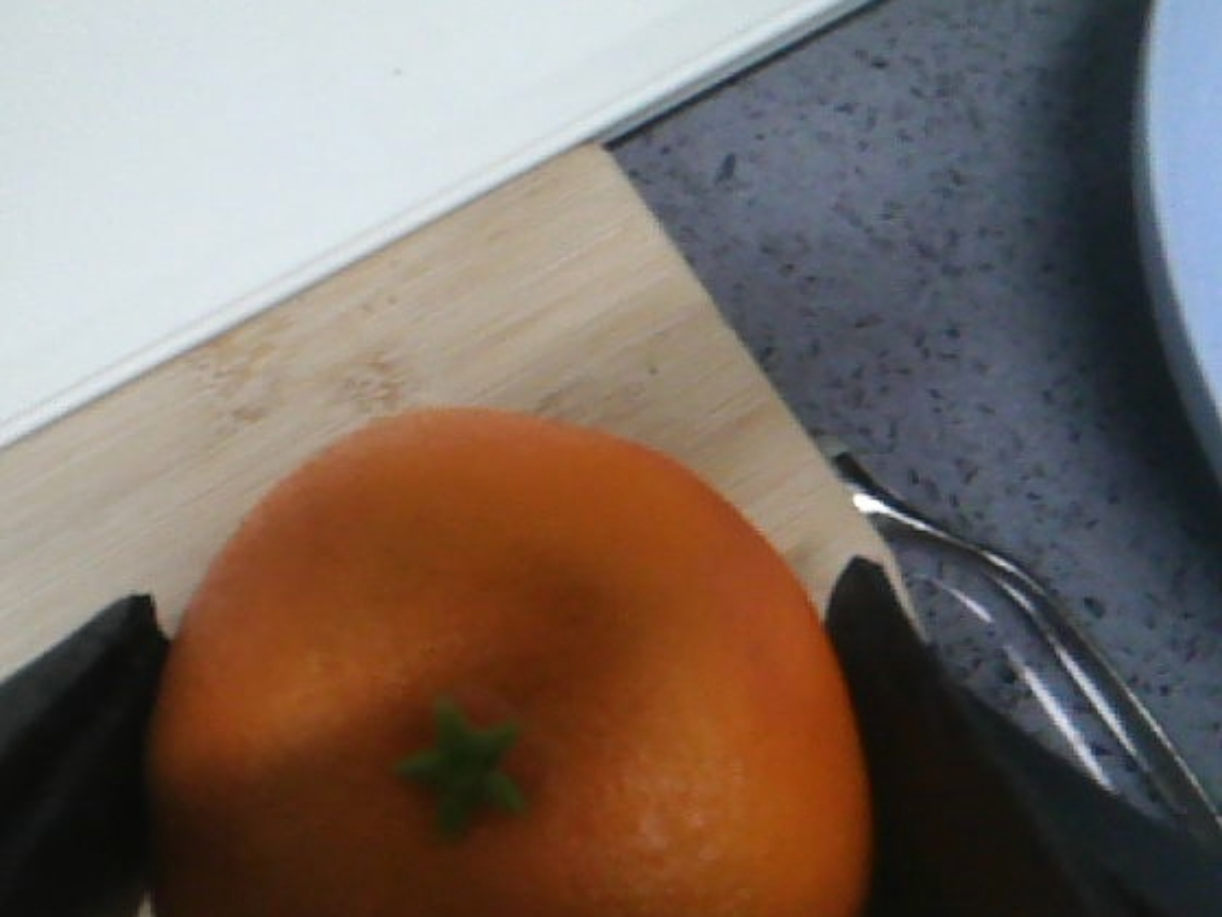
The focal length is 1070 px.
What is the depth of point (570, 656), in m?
0.09
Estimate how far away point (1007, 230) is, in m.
0.19
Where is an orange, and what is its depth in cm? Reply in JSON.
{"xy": [526, 581], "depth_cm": 8.8}
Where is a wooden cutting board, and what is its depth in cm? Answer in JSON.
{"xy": [546, 298], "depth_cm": 16.5}
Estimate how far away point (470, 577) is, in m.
0.09
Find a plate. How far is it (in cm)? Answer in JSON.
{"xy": [1181, 94], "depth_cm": 16.2}
